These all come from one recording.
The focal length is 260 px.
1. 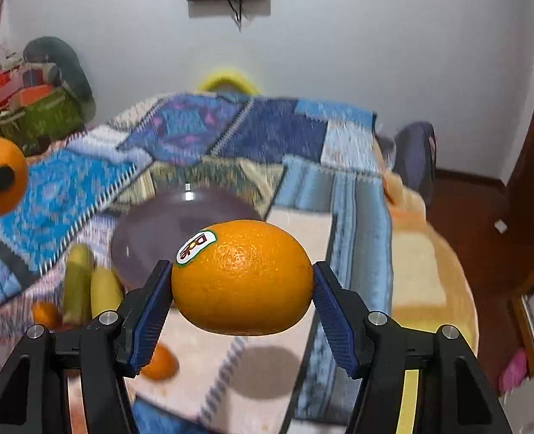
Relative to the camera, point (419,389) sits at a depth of 61 millimeters.
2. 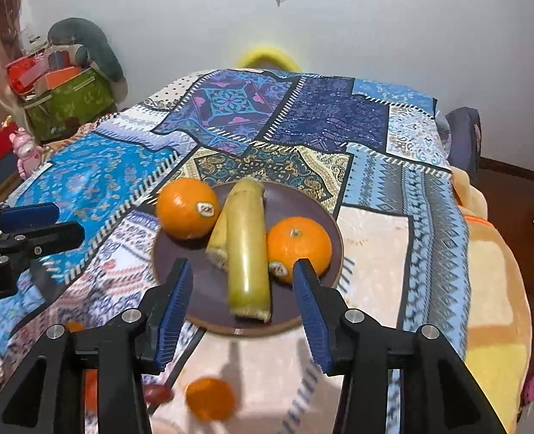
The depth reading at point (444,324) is 206 millimeters.
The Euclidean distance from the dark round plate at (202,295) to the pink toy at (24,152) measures 934 millimeters.
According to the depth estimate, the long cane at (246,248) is 216 millimeters from the camera.
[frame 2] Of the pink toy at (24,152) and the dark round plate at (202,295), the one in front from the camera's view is the dark round plate.
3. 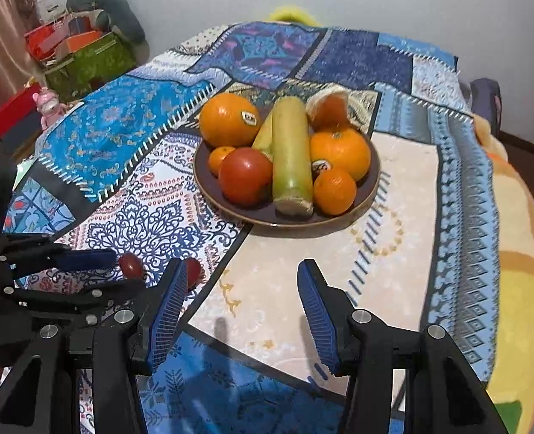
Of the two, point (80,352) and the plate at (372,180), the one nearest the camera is point (80,352).
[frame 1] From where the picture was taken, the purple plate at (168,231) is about 332 millimeters away.
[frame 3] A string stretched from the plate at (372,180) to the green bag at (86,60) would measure 1528 millimeters.
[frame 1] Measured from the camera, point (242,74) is 1227 millimeters away.
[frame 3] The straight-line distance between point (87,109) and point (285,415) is 482 millimeters.
